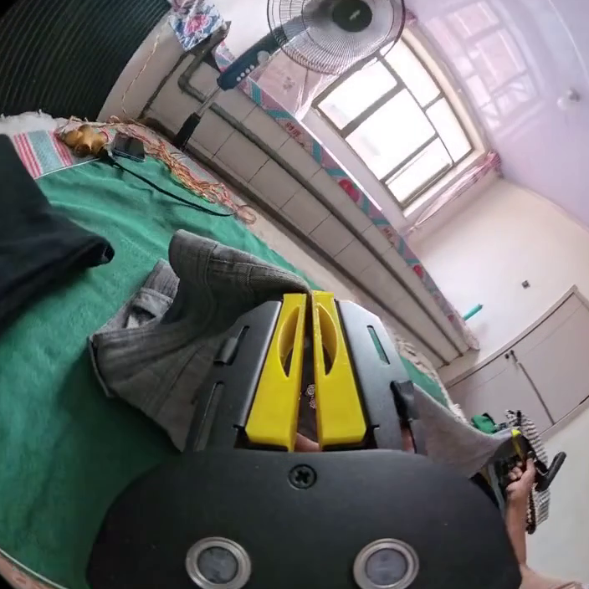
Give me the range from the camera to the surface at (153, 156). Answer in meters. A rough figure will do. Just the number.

0.6

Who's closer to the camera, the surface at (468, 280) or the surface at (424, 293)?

surface at (424, 293)

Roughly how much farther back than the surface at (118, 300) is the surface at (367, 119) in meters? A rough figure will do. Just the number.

2.9

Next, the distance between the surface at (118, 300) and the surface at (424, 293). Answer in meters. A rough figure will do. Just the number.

2.5

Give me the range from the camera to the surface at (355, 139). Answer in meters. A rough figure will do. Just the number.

3.5

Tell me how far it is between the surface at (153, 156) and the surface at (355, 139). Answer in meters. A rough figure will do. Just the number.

4.0

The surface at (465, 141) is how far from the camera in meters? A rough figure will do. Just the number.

3.4

